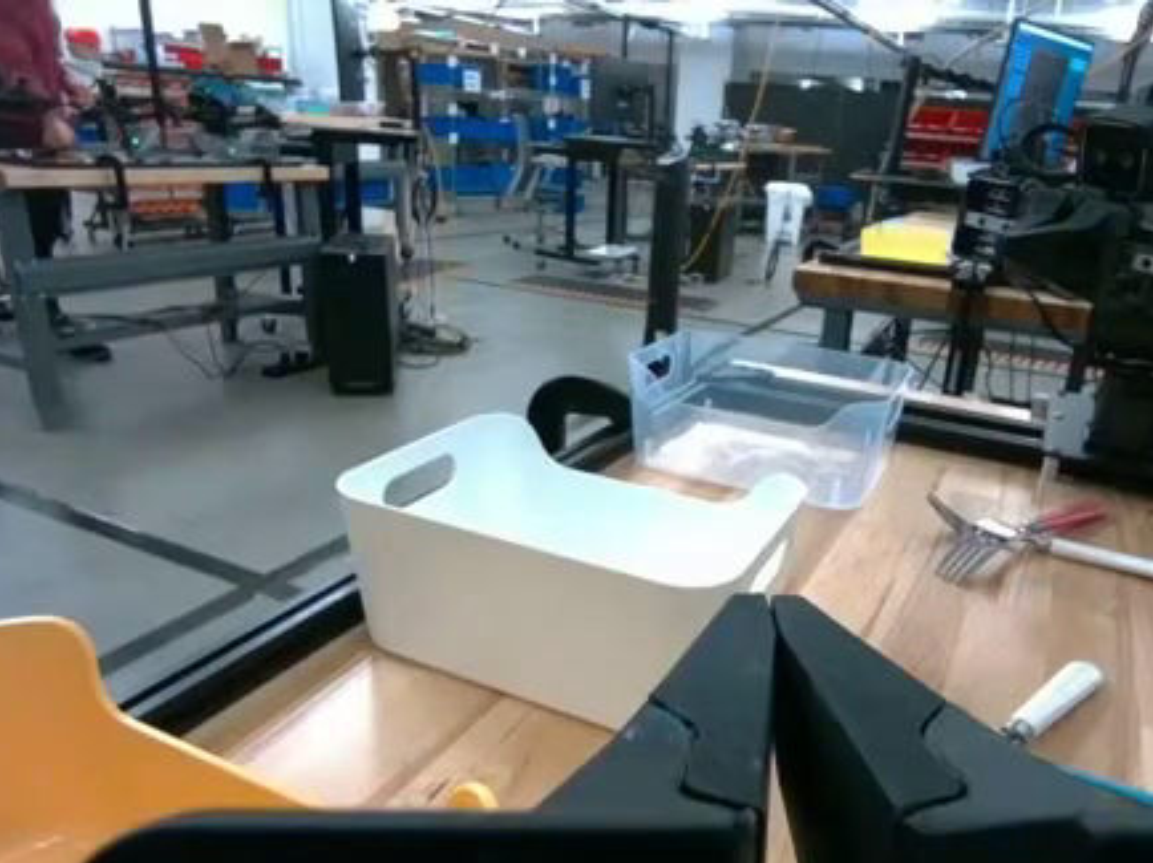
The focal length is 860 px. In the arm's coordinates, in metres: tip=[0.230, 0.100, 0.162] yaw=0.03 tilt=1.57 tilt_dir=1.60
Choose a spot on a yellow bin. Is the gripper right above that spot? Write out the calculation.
Yellow bin: at (9, 774)
Going straight down, the gripper lands: below the picture
Error right in the picture ≈ -0.225 m
Error up in the picture ≈ 0.129 m
Picture right, in the arm's axes = (cos(yaw), sin(yaw)) = (cos(0.03), sin(0.03)) = (1.000, 0.030)
Picture up, in the arm's axes = (-sin(yaw), cos(yaw)) = (-0.030, 1.000)
Move = error right * picture right + error up * picture up = -0.225 * (1.000, 0.030) + 0.129 * (-0.030, 1.000) = (-0.229, 0.122) m
Goal = tip + move = (0.230, 0.100) + (-0.229, 0.122) = (0.001, 0.222) m
Length of the move = sqrt((-0.229)^2 + 0.122^2) = 0.259 m
Lined up (within 0.02 m)? 0.259 >= 0.02, so no
